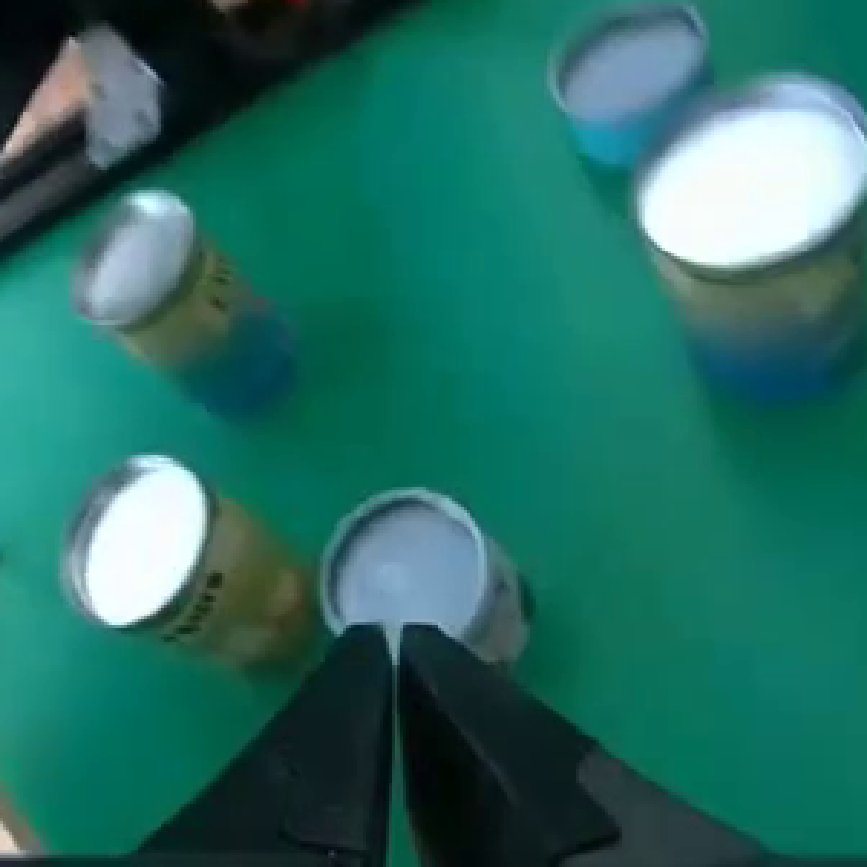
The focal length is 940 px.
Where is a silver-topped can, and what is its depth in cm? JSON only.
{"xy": [756, 180], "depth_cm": 28.2}
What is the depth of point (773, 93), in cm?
29.3
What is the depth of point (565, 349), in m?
0.40
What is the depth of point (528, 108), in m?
0.46
